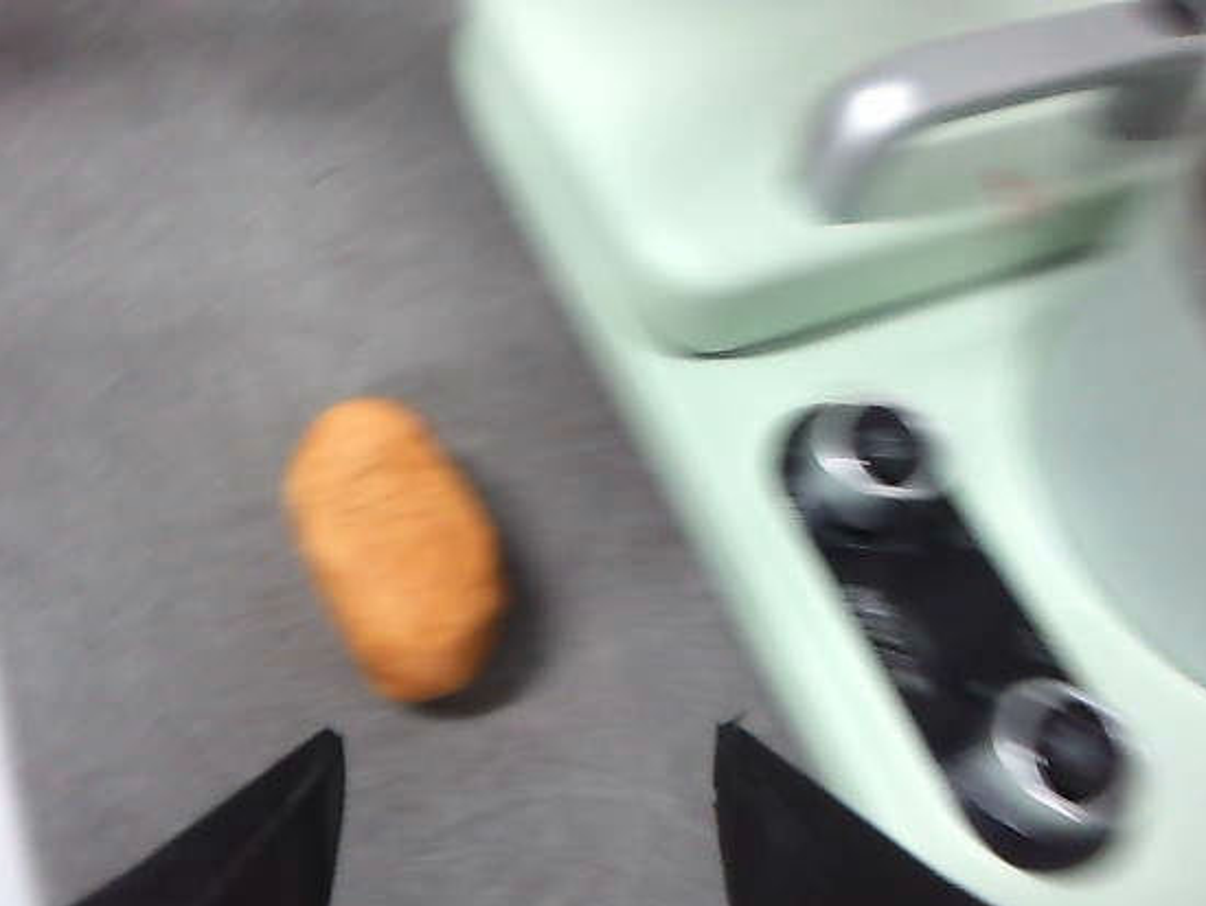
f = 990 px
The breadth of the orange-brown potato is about 5.0 cm.
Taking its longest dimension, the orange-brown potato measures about 8.8 cm.
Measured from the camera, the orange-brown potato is 27.0 cm away.
